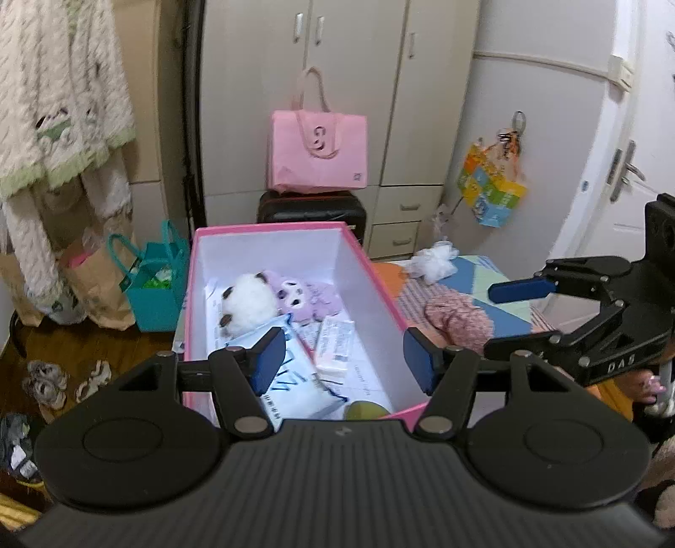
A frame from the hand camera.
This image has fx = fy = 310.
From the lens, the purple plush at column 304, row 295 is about 16.2 inches away.
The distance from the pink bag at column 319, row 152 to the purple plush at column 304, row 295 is 26.9 inches.
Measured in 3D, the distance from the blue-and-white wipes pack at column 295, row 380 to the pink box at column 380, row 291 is 5.1 inches.
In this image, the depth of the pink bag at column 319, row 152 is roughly 38.2 inches.
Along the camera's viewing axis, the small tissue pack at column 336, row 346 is 14.4 inches out.
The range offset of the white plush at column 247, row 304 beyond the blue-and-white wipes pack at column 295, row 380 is 1.8 inches.
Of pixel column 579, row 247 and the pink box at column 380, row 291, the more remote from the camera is pixel column 579, row 247.
